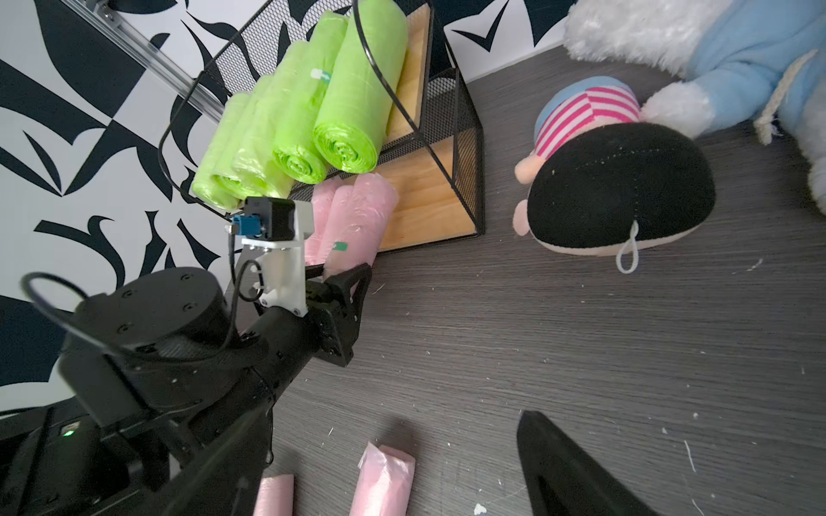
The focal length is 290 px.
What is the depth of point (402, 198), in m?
0.418
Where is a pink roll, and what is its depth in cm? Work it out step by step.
Location: (388, 466)
Edge pixels: (359, 479), (411, 489)
Size in the image = sqrt((411 - 359)**2 + (489 - 479)**2) = 53 px
Actual size ~ 4.8 cm
Depth = focal length * actual size / size in the image = 290 * 4.8 / 53 = 26.3 cm
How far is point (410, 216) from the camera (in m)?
0.396
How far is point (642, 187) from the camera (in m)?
0.185
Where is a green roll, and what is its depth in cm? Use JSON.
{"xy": [351, 122], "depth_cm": 19.5}
